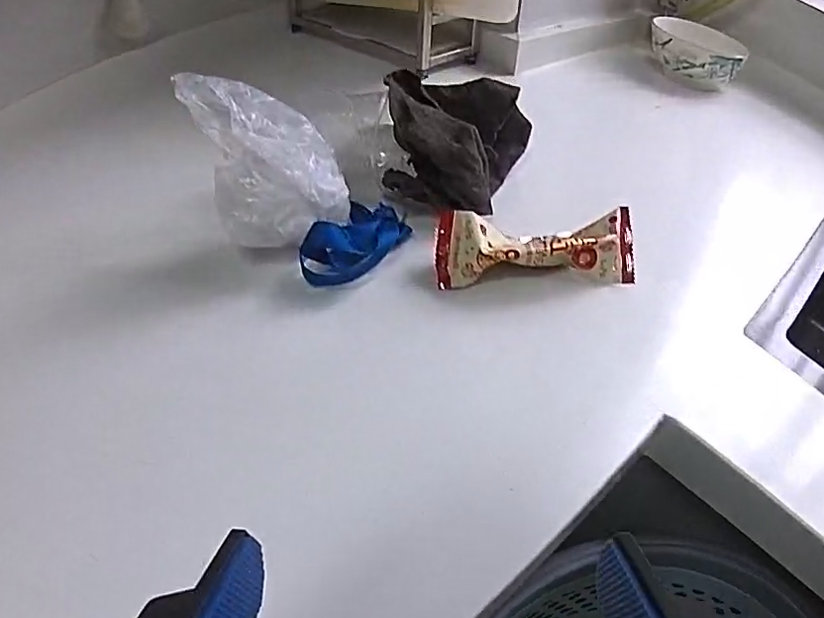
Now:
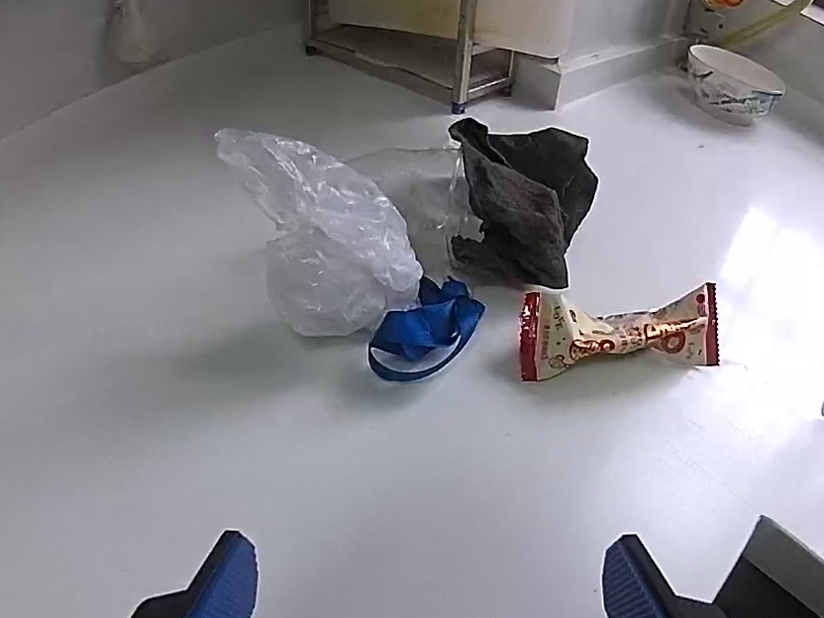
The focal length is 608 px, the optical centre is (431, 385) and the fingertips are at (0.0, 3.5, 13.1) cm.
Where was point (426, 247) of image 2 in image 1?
[359, 177]
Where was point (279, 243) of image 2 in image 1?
[225, 168]
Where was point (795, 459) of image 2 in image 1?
[709, 370]
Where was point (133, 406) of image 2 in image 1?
[100, 310]
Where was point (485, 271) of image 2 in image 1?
[412, 199]
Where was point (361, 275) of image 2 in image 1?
[293, 194]
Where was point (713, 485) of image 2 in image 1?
[615, 385]
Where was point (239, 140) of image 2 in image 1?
[192, 82]
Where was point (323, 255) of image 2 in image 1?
[259, 176]
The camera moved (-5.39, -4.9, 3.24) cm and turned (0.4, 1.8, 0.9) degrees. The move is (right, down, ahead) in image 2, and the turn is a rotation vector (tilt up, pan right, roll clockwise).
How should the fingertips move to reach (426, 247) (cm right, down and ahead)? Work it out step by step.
Match in image 1: (359, 177)
Lens distortion: small
Without the rotation = (359, 177) rotated by (-0.4, -1.8, -0.9) degrees = (337, 182)
Shift in x = 337 - 426 = -89 px
Pixels from centre = 337 - 431 = -94 px
Depth = (focal length × move right - pixels from centre × move ahead) / shift = (608 × (-5.39) - (-94) × 3.24) / (-89) = (-3277.12 - (-304.56)) / (-89) = -2972.56 / (-89) = 33.4 cm
Right of the camera ≈ -0.3 cm
Down from the camera ≈ -7.8 cm
From the fingertips = (right, down, depth) - fingertips = (-0.3, -7.8, 33.4) - (0.0, 3.5, 13.1) = (-0.3, -11.3, 20.3) cm
Is that point where the fingertips would close? no
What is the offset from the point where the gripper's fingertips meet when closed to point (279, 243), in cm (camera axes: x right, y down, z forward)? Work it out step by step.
Match in image 1: (225, 168)
Lens distortion: too large to triangulate
Depth by eye ≈ 26.6 cm
Right of the camera ≈ -6.9 cm
Down from the camera ≈ -6.5 cm
From the fingertips = (right, down, depth) - fingertips = (-6.9, -6.5, 26.6) - (0.0, 3.5, 13.1) = (-6.9, -10.0, 13.5) cm
Is that point where the fingertips would close? no
